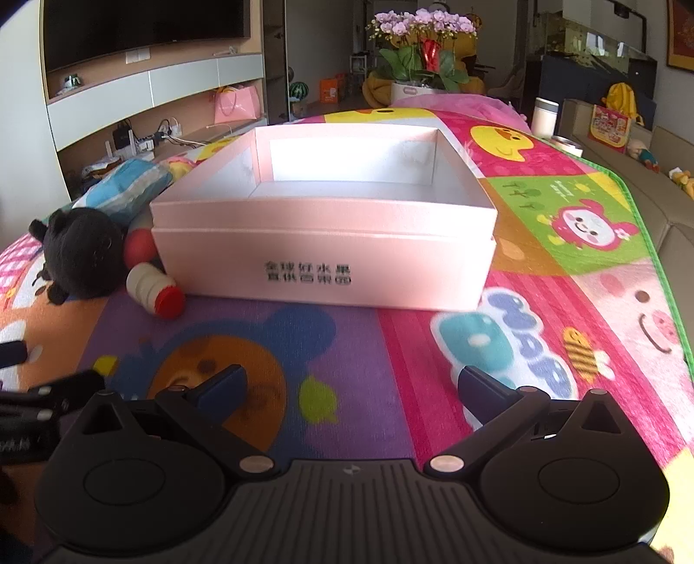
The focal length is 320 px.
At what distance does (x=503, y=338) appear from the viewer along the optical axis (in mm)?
178

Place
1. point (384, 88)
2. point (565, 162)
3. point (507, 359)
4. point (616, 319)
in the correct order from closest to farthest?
point (507, 359)
point (616, 319)
point (565, 162)
point (384, 88)

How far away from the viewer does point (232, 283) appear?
193 mm

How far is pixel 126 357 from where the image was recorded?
160 millimetres

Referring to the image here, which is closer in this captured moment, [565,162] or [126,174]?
[126,174]

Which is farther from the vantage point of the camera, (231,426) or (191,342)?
(191,342)

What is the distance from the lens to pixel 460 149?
43.1 cm

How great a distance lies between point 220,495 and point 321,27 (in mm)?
4639

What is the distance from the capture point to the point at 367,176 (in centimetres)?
33.1

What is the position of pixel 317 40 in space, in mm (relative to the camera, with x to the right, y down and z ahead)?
(-431, -3208, 3184)

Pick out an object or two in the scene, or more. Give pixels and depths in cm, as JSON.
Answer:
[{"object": "colourful cartoon play mat", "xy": [564, 208], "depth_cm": 33.5}, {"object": "pink cardboard box", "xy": [325, 269], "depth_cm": 18.1}]

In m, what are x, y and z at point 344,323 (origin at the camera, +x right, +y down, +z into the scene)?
(-0.004, 0.017, 0.184)

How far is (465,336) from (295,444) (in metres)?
0.109

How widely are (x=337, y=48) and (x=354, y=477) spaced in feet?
17.254

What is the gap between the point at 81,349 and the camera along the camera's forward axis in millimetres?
161

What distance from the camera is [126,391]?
0.142m

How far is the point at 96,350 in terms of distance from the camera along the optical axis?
161 mm

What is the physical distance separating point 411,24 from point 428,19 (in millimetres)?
63
